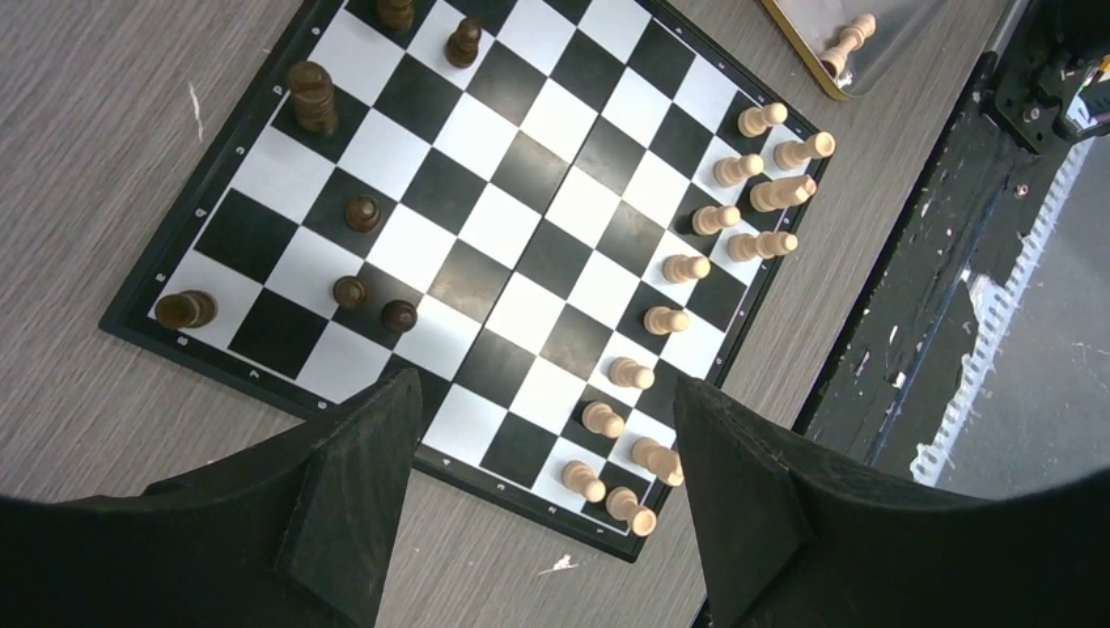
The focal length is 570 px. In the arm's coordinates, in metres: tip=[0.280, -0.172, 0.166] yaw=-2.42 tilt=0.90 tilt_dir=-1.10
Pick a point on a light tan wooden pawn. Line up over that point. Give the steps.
Light tan wooden pawn: at (580, 478)
Going straight down, the gripper lands at: (465, 349)
Gap right in the picture ≈ 0.057 m
Gap up in the picture ≈ -0.066 m
Picture right, in the arm's axes = (cos(yaw), sin(yaw)) = (cos(-2.42), sin(-2.42)) = (-0.751, -0.661)
Picture up, in the arm's axes = (-sin(yaw), cos(yaw)) = (0.661, -0.751)
Move = gap right × picture right + gap up × picture up = 0.057 × (-0.751, -0.661) + (-0.066) × (0.661, -0.751) = (-0.086, 0.012) m
New position = tip + move = (0.280, -0.172) + (-0.086, 0.012) = (0.194, -0.160) m
Length of the move = √((-0.086)² + 0.012²) = 0.087 m
Lined up to begin with (within 0.02 m)? 0.087 ≥ 0.02, so no
